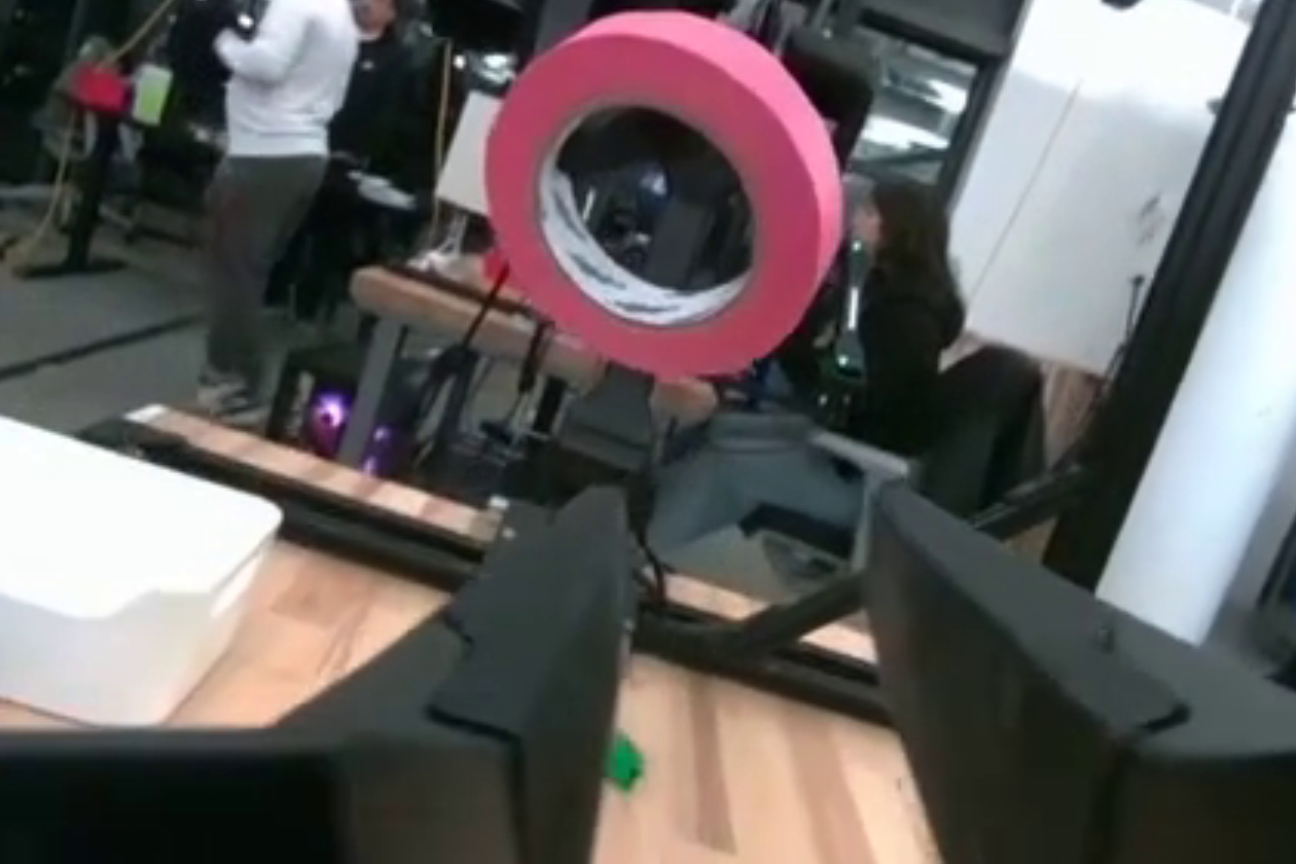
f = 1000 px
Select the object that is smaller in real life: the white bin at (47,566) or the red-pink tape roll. the red-pink tape roll
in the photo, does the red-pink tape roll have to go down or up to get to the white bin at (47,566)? down
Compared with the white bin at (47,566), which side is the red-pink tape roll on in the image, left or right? right
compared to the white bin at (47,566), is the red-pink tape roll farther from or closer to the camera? closer
